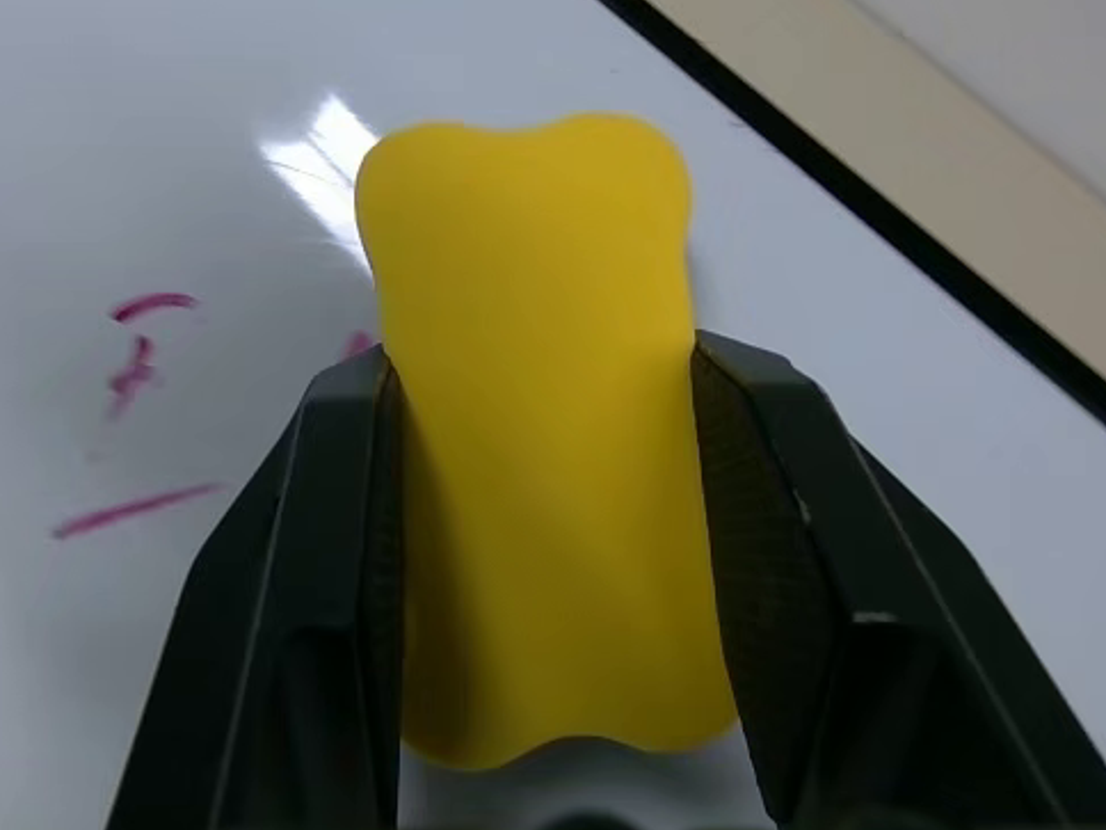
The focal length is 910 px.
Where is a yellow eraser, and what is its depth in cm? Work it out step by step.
Location: (526, 248)
Endpoints: (517, 131), (570, 735)
Size in pixels = sqrt((570 - 517)^2 + (735 - 131)^2) = 606 px
Real size ≈ 6.2 cm
Depth = focal length * real size / size in pixels = 910 * 6.2 / 606 = 9.3 cm
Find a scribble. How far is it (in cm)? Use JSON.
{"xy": [101, 520], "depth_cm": 11.5}
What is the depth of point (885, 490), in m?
0.069
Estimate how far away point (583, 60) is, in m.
0.128
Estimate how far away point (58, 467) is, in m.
0.118
